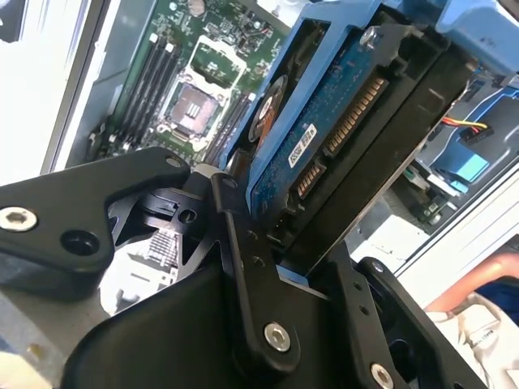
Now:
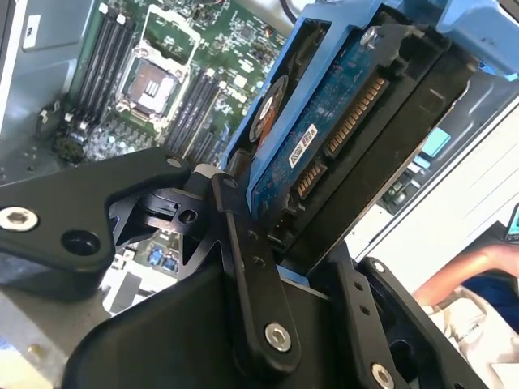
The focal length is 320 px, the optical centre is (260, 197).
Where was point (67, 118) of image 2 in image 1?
[111, 139]
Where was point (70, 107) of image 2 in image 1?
[113, 128]
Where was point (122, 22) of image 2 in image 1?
[169, 50]
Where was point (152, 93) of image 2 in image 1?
[193, 115]
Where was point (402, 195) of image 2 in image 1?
[438, 216]
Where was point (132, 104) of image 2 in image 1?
[173, 126]
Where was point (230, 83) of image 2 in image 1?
hidden
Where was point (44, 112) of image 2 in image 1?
[92, 135]
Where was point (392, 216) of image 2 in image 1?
[429, 236]
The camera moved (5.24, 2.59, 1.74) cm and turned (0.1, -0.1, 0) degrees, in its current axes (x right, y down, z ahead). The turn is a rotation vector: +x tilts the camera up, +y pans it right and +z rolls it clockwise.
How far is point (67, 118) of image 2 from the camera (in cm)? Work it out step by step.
Match in image 1: (111, 139)
Lens distortion: small
With the camera's turn undone = (111, 139) rotated by (-0.1, 0.1, 0) degrees = (112, 140)
Disparity in x = 112 − 67 = 45 px
Pixels from centre = 112 − 260 = -148 px
Depth = (focal length × move right − pixels from centre × move ahead) ÷ disparity = (320 × 5.24 − (-148) × 1.74) ÷ 45 = (1676.8 − (-257.52)) ÷ 45 = 1934.32 ÷ 45 = 43.0 cm
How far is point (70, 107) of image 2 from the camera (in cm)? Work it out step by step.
Match in image 1: (113, 128)
Lens distortion: small
With the camera's turn undone = (113, 128) rotated by (-0.1, 0.1, 0) degrees = (114, 129)
Disparity in x = 114 − 70 = 44 px
Pixels from centre = 114 − 260 = -146 px
Depth = (focal length × move right − pixels from centre × move ahead) ÷ disparity = (320 × 5.24 − (-146) × 1.74) ÷ 44 = (1676.8 − (-254.04)) ÷ 44 = 1930.84 ÷ 44 = 43.9 cm
